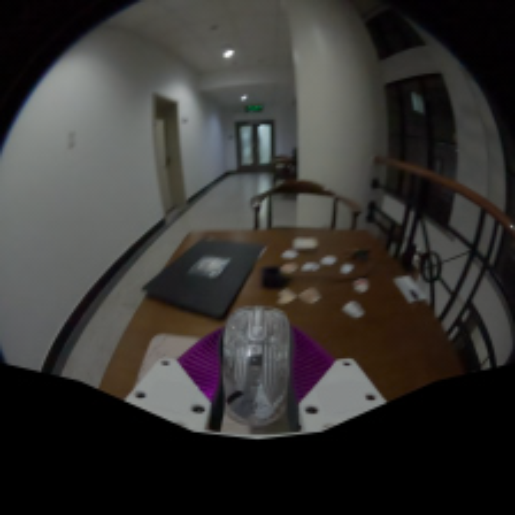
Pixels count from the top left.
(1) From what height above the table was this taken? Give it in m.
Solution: roughly 0.305m
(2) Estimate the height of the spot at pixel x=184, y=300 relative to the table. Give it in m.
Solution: roughly 0.015m
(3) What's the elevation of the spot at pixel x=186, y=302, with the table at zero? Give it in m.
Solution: roughly 0.016m
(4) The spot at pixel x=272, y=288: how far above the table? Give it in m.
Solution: roughly 0.000m
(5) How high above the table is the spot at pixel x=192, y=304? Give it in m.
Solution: roughly 0.016m
